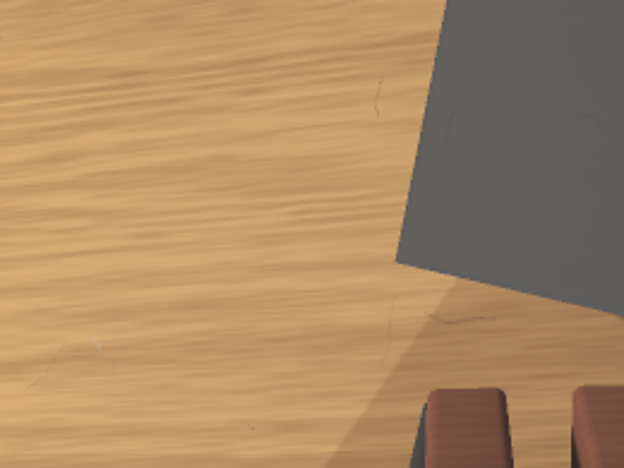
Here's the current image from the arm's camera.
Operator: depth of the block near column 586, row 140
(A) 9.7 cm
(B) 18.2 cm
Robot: B
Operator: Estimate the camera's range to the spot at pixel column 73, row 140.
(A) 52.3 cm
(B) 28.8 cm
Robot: B
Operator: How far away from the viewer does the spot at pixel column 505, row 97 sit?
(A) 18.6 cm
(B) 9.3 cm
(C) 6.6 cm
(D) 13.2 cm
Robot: A
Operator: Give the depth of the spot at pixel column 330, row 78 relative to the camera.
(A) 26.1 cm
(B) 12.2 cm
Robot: A
